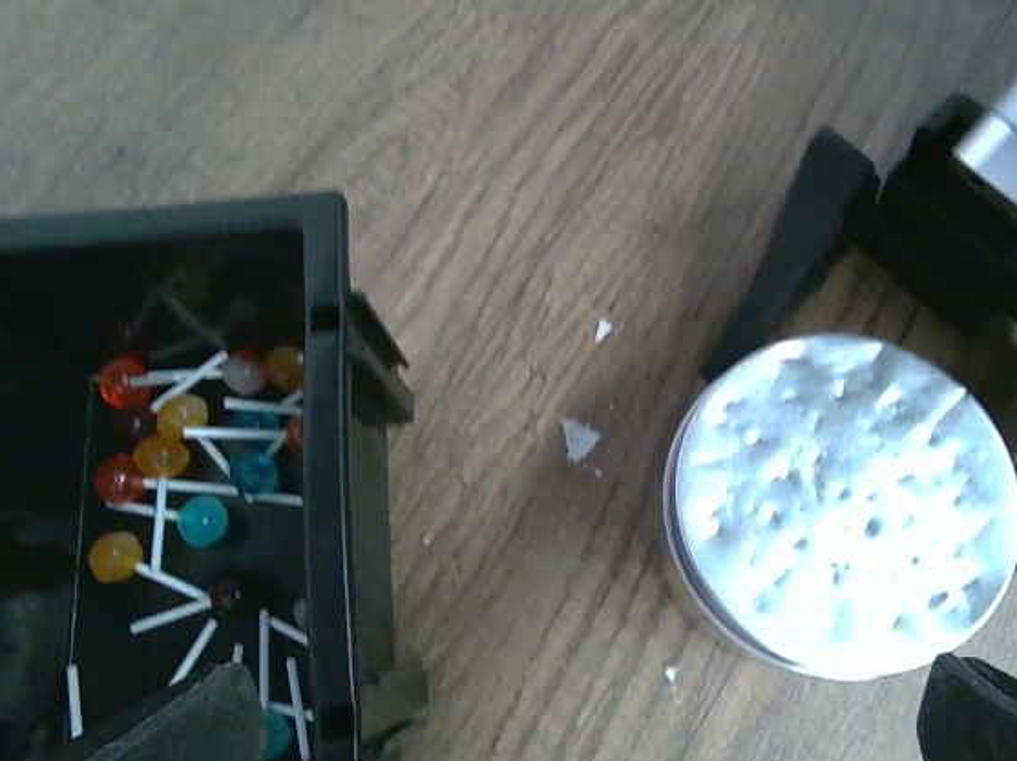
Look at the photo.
Question: Which way along the image's horizontal axis does the black bin near (168, 287) need to go to meet the metal tin near (842, 511)? Reply with left or right. Return JSON.
Answer: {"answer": "right"}

Question: Can you confirm whether the metal tin near (842, 511) is wider than 4 cm? Return JSON.
Answer: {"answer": true}

Question: Compared to the metal tin near (842, 511), which way vertically is the black bin near (168, 287) in the image, down or up? Return JSON.
Answer: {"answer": "up"}

